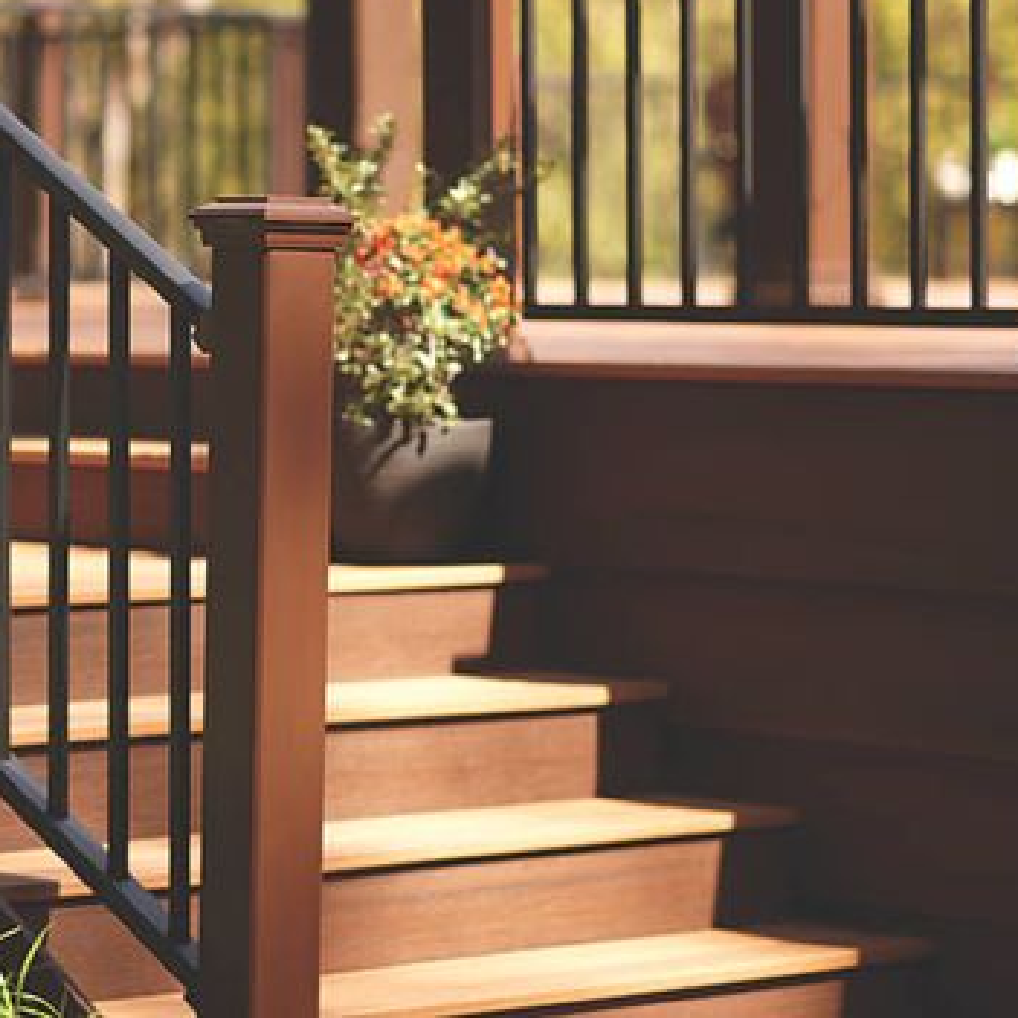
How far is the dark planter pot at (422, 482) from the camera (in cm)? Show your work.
Endpoints: (333, 491), (490, 491)
Real size: about 29.8 cm
Apparent size = 490 - 333 = 157 px
Focal length: about 3360 px
Distance from the camera = focal length * real size / apparent size = 3360 * 29.8 / 157 = 637.8 cm
